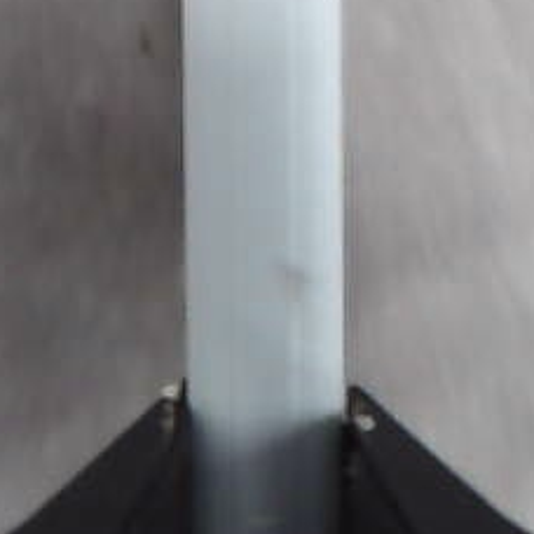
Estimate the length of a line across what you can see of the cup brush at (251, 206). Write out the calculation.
Physical size: about 1.7 cm
Endpoints: (185, 207), (342, 206)
Apparent size = sqrt((342 - 185)^2 + (207 - 206)^2) = 157 px
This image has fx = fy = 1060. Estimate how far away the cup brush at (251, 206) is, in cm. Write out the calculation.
Depth = focal length * physical size / apparent size = 1060 * 1.7 / 157 = 11.5 cm
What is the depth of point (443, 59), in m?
0.287
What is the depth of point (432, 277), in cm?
26.8
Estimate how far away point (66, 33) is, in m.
0.277
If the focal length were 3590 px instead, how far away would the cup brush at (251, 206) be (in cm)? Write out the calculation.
Depth = focal length * physical size / apparent size = 3590 * 1.7 / 157 = 38.9 cm
